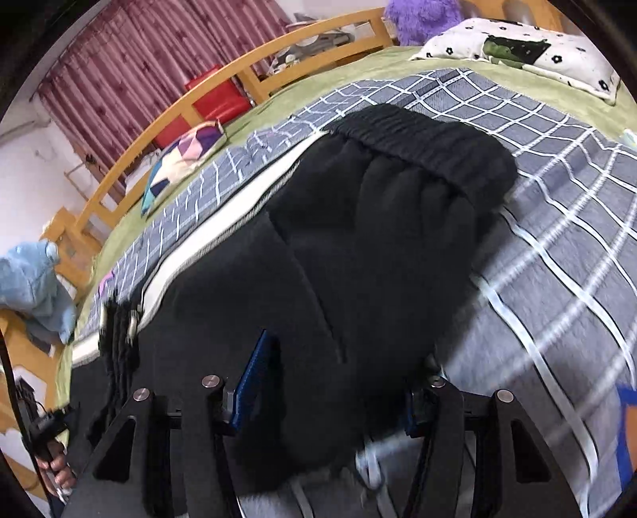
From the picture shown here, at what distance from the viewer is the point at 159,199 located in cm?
60.0

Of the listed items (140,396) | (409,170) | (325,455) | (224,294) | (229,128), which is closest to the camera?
(140,396)

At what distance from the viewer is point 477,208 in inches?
3.46

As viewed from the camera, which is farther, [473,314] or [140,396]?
[473,314]

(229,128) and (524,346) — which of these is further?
(229,128)

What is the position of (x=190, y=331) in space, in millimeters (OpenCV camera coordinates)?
(-101, 46, 164)

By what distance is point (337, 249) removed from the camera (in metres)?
0.123

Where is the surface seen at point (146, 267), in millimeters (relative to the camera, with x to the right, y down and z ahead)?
(-288, -6, 325)

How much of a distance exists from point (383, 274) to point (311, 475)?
0.095 meters

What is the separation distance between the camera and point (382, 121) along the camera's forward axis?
13.3 centimetres

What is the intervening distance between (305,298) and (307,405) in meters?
0.051

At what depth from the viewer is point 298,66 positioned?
0.769 m

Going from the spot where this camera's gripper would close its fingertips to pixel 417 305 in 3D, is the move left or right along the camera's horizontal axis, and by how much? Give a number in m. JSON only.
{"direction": "right", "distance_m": 0.034}

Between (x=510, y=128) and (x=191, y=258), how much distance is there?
1.078 feet

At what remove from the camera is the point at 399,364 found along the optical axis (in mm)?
83

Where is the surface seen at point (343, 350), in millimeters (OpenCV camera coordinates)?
(8, 32, 98)

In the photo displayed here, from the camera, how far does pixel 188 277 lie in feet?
0.625

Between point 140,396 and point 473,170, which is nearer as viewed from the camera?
point 140,396

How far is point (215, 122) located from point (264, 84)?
28.1cm

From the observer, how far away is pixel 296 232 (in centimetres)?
14.6

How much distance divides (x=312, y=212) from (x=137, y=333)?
0.240m

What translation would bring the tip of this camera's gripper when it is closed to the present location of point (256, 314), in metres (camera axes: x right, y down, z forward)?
(-0.039, -0.012, 0.006)

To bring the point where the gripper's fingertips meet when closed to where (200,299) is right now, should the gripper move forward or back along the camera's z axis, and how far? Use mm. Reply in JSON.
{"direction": "forward", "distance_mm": 39}

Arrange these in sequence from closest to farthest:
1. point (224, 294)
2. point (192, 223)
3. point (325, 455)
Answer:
point (325, 455), point (224, 294), point (192, 223)

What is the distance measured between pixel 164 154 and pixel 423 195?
916mm

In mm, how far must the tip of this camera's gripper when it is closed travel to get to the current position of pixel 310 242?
53

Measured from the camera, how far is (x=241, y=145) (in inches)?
17.63
